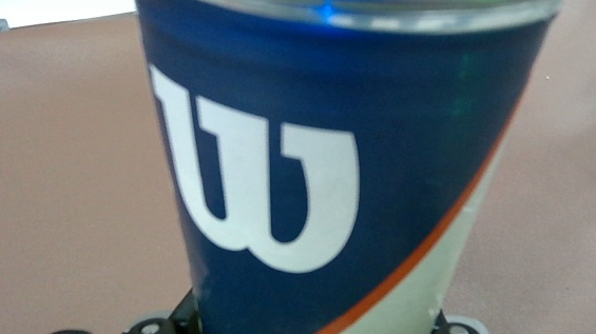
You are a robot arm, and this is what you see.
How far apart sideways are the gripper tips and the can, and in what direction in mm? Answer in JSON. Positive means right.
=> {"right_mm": 11}
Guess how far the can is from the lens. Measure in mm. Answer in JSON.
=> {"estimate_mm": 61}
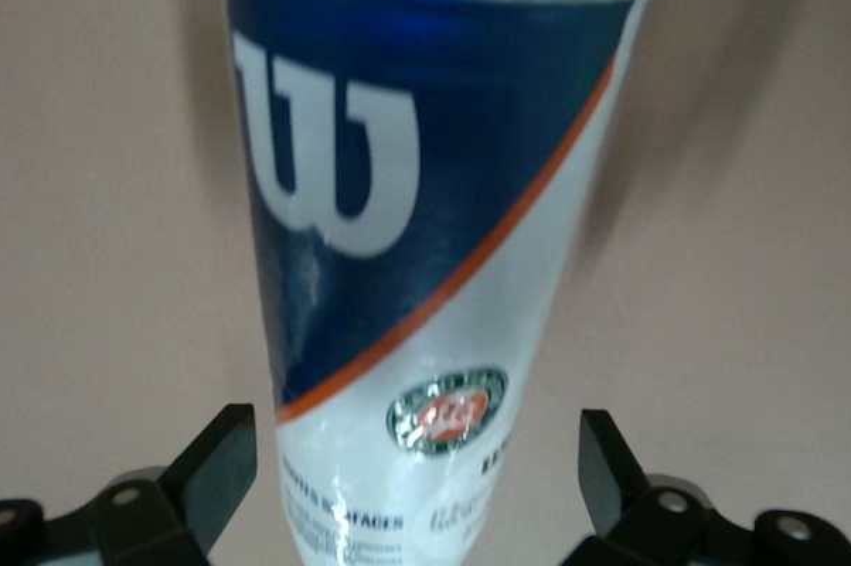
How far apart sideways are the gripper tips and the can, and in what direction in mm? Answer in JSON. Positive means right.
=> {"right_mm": 7}
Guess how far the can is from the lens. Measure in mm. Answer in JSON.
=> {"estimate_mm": 78}
